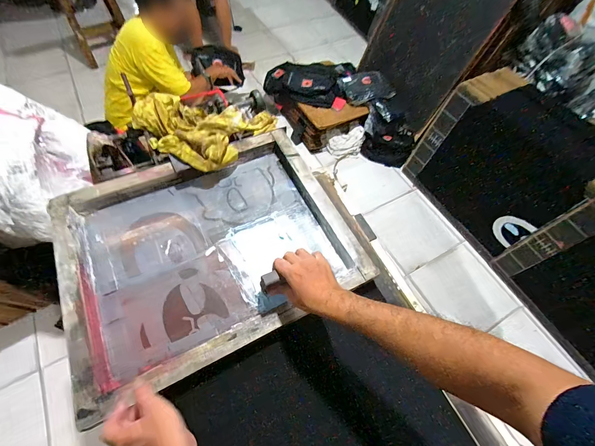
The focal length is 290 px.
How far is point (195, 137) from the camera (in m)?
0.746
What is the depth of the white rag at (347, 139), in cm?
180.9
